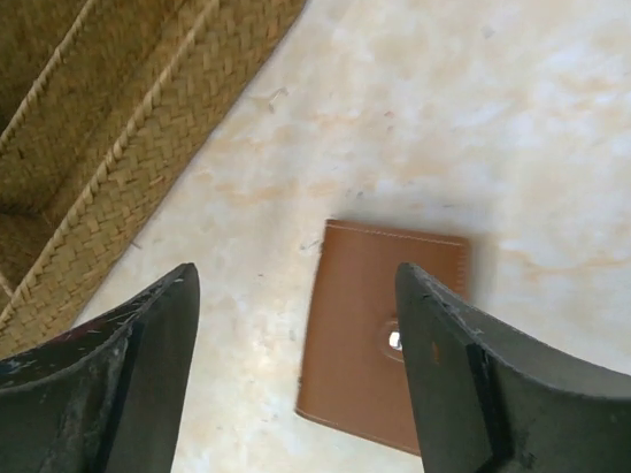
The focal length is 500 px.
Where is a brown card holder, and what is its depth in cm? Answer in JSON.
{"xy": [352, 397], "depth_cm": 24.6}
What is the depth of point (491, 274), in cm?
23.9
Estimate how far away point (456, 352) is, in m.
0.090
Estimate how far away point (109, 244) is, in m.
0.316
